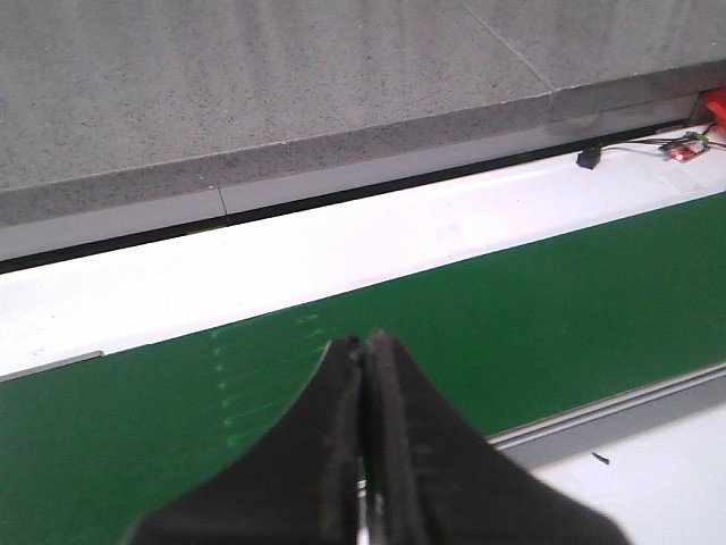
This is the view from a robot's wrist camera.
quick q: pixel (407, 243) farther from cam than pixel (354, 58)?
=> No
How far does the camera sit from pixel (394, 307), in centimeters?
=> About 43 centimetres from the camera.
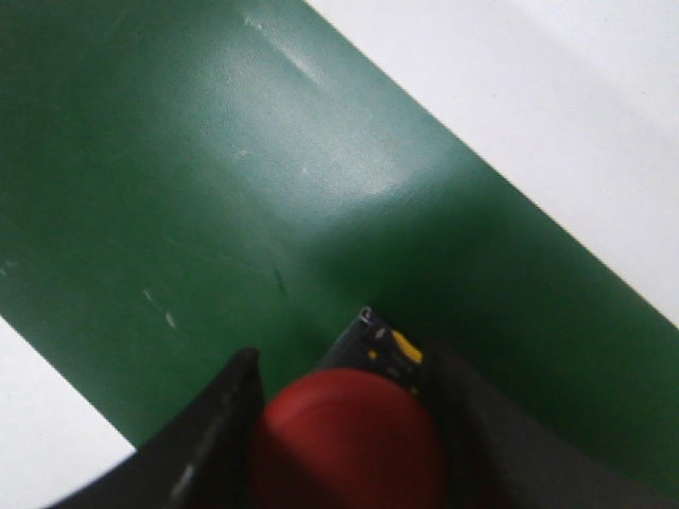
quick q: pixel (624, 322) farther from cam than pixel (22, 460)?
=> No
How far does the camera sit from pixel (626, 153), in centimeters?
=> About 23 centimetres from the camera.
